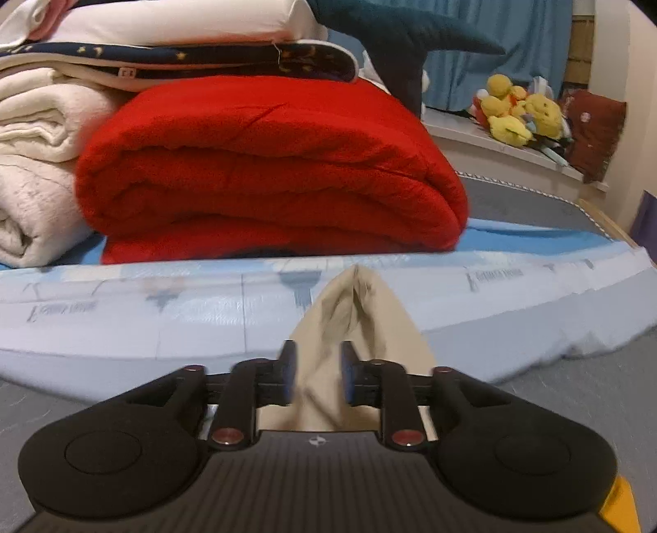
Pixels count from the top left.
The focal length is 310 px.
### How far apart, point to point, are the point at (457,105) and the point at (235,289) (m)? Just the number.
1.484

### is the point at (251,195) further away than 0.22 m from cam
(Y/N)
Y.

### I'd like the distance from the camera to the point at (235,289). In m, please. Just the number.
0.357

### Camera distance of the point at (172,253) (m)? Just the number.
0.391

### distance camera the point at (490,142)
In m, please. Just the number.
0.805

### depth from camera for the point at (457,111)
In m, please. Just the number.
1.267

